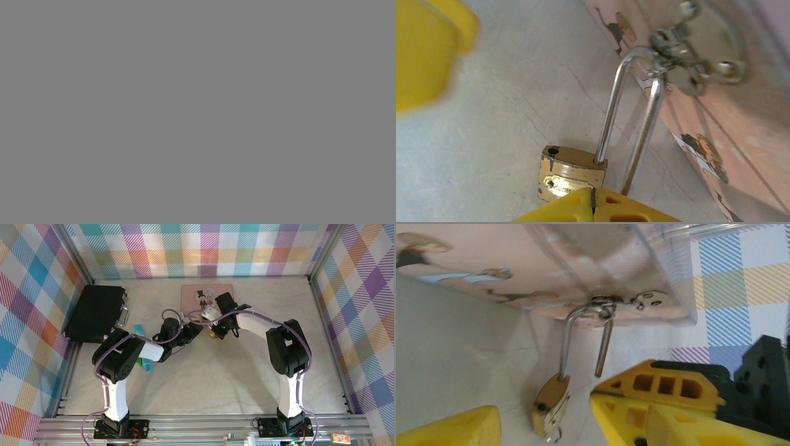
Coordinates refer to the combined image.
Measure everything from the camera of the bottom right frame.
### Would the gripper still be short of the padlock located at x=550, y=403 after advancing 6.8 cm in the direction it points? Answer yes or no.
no

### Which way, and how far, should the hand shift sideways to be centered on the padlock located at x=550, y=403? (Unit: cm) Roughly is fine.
1 cm left

